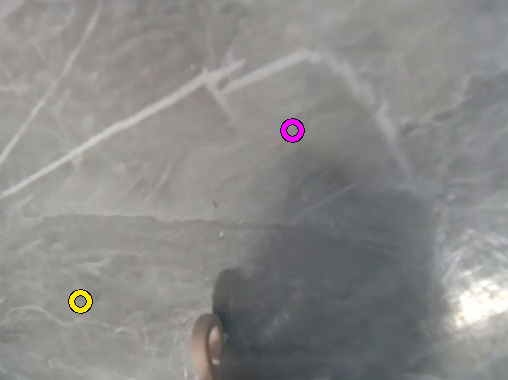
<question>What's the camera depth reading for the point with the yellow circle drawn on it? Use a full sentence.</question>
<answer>In camera coordinates, the point with the yellow circle drawn on it has a depth of 4.1 in.</answer>
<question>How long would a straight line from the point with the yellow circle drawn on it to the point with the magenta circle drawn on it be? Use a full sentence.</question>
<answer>Measured in 3D, the distance from the point with the yellow circle drawn on it to the point with the magenta circle drawn on it is 2.9 in.</answer>
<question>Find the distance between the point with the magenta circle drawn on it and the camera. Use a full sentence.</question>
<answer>Along the camera's viewing axis, the point with the magenta circle drawn on it is 3.2 in out.</answer>
